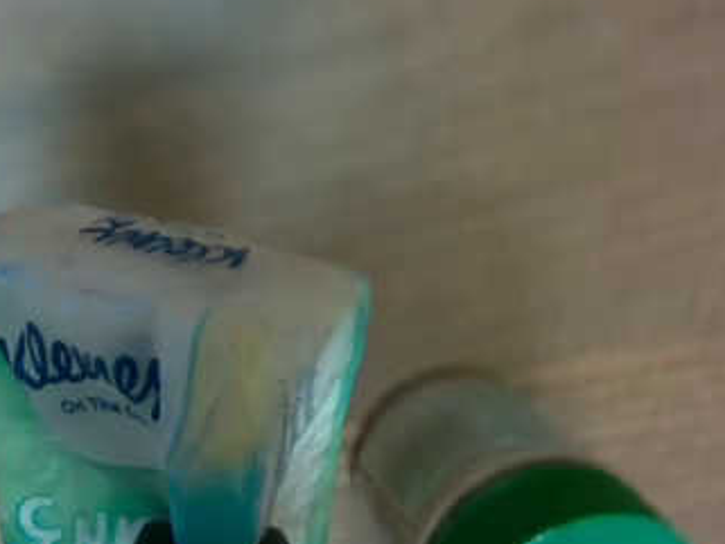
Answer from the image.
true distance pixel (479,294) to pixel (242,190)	8 cm
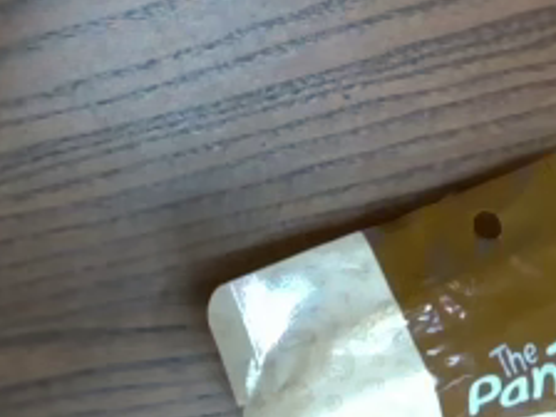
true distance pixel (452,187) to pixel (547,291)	4 cm
